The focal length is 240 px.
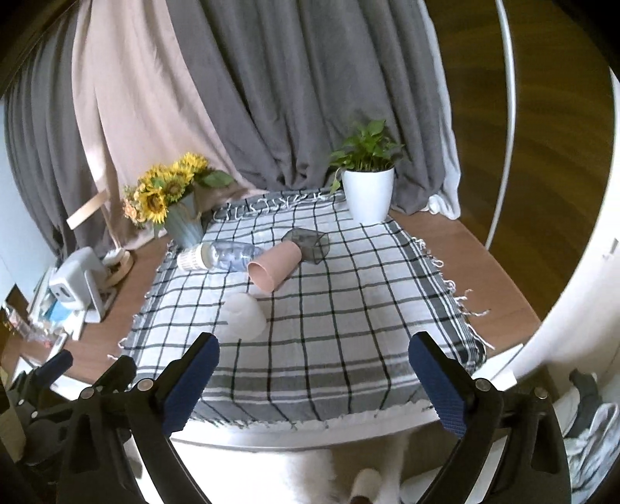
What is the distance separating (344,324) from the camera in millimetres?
395

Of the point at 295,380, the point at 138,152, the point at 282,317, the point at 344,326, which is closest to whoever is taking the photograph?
the point at 295,380

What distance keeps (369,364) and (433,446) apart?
0.82 metres

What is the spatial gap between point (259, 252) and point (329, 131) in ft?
1.39

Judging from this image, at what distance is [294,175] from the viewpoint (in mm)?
723

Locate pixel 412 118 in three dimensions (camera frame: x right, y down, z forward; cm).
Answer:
(24.2, -35.9, 46.3)

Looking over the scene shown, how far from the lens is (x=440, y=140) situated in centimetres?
49.5

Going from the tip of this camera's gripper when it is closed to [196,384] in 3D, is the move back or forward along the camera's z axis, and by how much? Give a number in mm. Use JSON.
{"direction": "back", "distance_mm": 50}

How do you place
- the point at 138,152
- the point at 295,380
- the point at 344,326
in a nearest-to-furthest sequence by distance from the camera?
the point at 295,380 → the point at 344,326 → the point at 138,152

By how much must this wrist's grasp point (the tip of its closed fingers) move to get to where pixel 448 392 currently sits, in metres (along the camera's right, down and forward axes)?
(0.047, 0.008, -0.063)

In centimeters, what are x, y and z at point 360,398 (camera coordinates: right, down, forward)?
(7.0, 19.7, 31.1)

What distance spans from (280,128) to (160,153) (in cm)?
39.9

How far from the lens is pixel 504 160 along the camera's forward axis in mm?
349

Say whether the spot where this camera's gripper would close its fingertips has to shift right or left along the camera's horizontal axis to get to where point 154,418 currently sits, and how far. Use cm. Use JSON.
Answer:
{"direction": "left", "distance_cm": 5.0}

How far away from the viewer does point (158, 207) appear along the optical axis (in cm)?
50.3

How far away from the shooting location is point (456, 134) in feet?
1.59

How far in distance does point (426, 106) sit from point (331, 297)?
52.1cm

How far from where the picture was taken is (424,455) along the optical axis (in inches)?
26.28

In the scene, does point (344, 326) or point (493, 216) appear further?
point (493, 216)

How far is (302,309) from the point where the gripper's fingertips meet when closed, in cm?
30.9

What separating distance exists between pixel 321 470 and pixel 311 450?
0.338 feet

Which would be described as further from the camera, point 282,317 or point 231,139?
point 231,139

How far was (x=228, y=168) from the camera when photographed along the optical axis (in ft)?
2.30

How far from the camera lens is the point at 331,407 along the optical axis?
327 mm

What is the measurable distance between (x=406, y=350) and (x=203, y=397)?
0.34 m

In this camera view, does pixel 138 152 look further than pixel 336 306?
Yes

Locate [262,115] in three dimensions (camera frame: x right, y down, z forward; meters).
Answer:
(-0.142, -0.422, 0.561)
